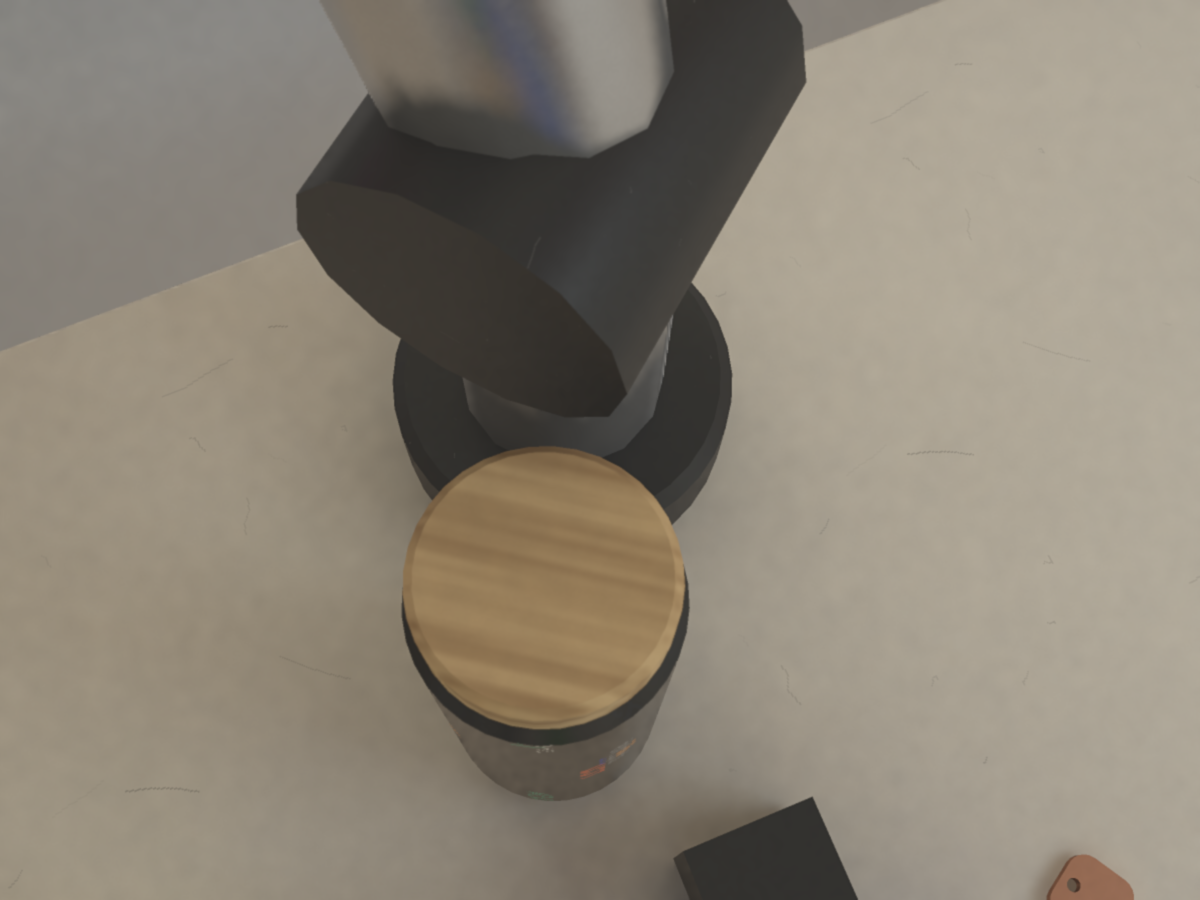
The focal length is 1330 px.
1. In this picture, how far from the camera is the jar at (546, 617), in centimeters? No need to be exact. Spell it out.
Twenty-six centimetres.
2. I want to know how far point (566, 848) is from the camera. (Unit: centimeters) No need to be exact. Spell it out.
Thirty-nine centimetres.
3. Work out how far point (310, 258) is from the camera's viewpoint. (Unit: centimeters) No need to be exact. Spell it out.
Forty-five centimetres.
4. depth from camera for point (627, 765)
(Unit: centimeters) No need to be exact. Spell it out.
Thirty-eight centimetres.
5. How far does point (358, 140) lie from the point of view of this shot, in centimeters? No need to be exact. Spell it out.
Twenty-five centimetres.
6. Determine whether point (514, 773) or point (139, 583) is closer to the camera.
Point (514, 773).
7. What's the z-distance of point (457, 398) from the camera, in centimeters? No need to be exact. Spell it out.
Forty centimetres.
